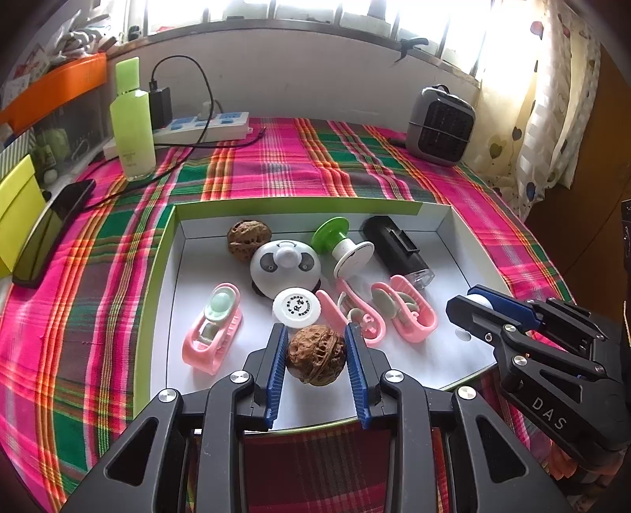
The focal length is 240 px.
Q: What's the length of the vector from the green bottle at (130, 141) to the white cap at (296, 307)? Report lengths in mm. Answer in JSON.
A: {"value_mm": 263}
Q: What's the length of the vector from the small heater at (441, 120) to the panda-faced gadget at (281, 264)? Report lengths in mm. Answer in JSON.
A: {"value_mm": 361}
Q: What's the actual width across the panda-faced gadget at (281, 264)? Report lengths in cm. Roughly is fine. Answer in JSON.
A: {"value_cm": 4}
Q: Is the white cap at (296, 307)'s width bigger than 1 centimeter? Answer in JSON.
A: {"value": true}
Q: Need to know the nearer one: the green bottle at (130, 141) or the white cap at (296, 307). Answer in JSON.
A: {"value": "white cap"}
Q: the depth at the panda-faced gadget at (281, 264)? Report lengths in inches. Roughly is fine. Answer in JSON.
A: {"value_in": 6}
